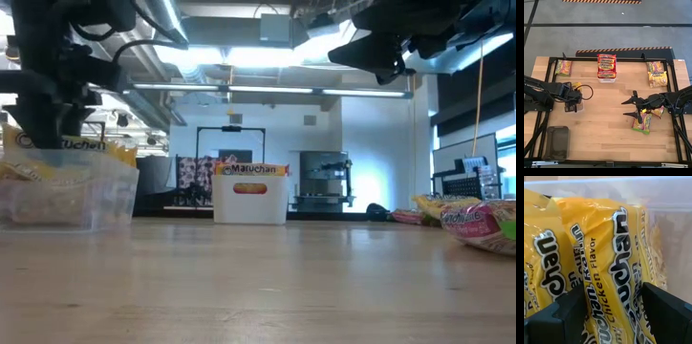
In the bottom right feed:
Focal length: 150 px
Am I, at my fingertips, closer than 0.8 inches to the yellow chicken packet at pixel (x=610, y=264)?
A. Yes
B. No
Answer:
B
